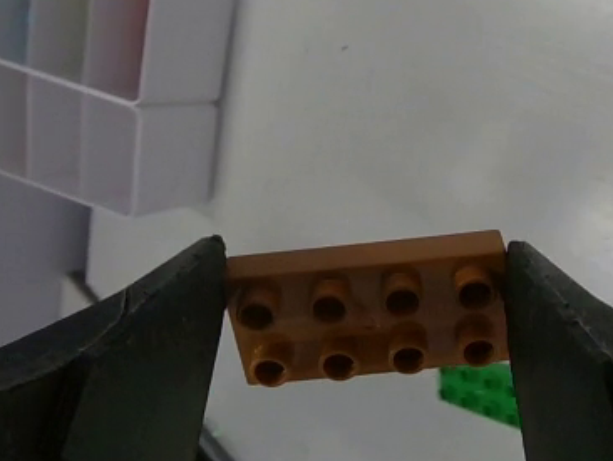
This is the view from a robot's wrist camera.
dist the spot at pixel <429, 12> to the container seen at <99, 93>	26.7cm
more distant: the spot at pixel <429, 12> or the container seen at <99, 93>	the container seen at <99, 93>
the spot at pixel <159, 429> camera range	11.2cm
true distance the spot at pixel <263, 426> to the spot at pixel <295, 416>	5.0cm
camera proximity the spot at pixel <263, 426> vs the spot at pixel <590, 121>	the spot at pixel <590, 121>
